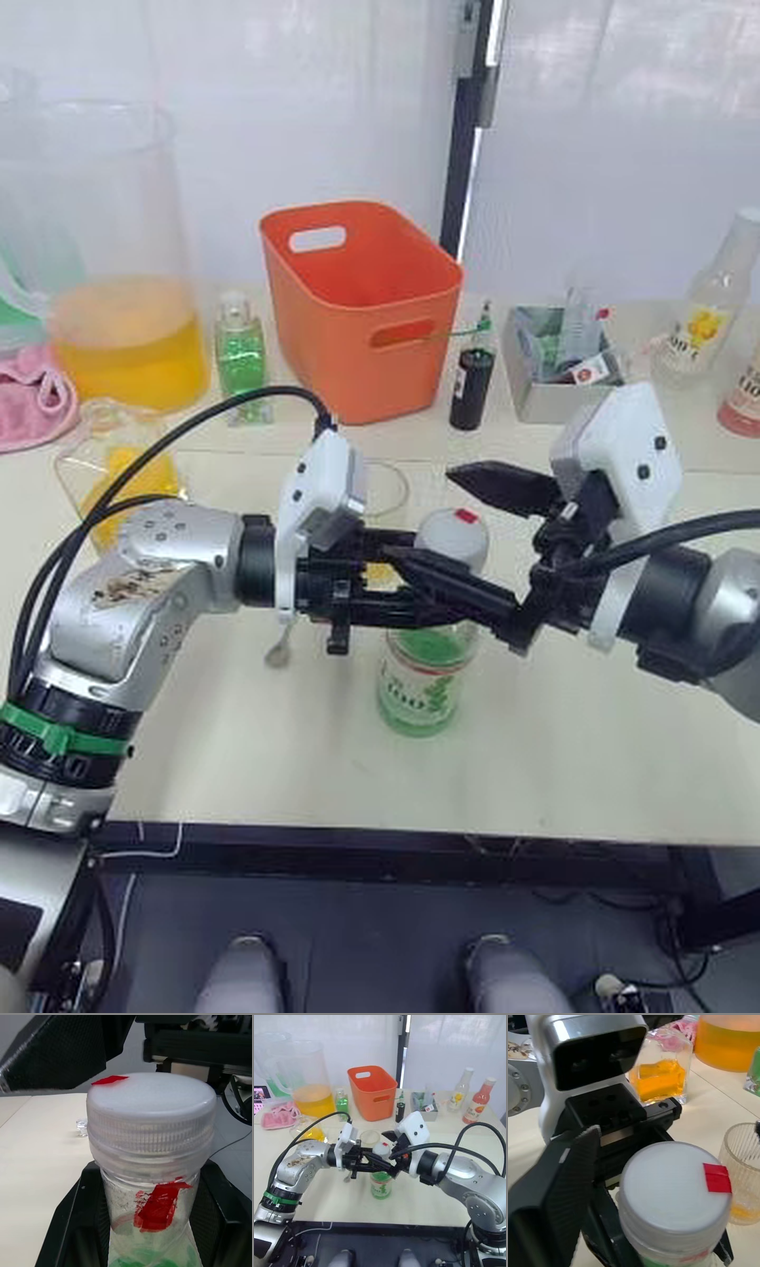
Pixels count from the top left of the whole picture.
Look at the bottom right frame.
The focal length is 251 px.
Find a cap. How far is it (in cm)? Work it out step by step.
Position in the image: (675, 1186)
Endpoints: (617, 1204), (730, 1204)
Apparent span = 730 - 617 = 113 px
Actual span: about 4.2 cm
Distance = focal length * actual span / apparent span = 251 * 4.2 / 113 = 9.3 cm
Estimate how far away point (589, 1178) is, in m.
0.085
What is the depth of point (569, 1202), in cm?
7.1
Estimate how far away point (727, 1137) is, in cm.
25.2
